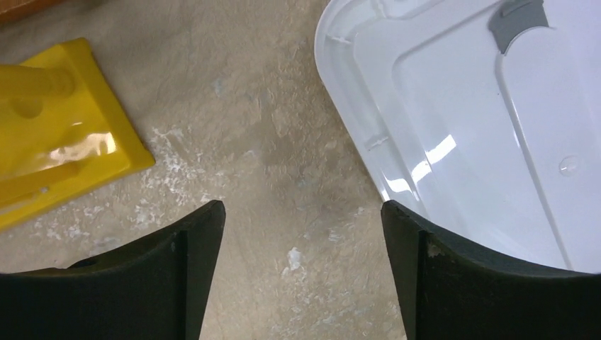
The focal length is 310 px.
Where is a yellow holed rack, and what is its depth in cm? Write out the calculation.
Pixel: (71, 148)
Edge pixels: (20, 64), (77, 195)
Apparent span = sqrt((77 - 20)^2 + (195 - 64)^2) = 143 px
Physical span: about 7.4 cm
Distance from the camera = focal length * physical span / apparent span = 310 * 7.4 / 143 = 16.0 cm
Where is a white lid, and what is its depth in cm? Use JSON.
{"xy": [470, 118], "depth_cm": 17.7}
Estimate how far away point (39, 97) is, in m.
0.149
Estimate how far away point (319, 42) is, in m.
0.160
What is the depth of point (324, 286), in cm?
20.7
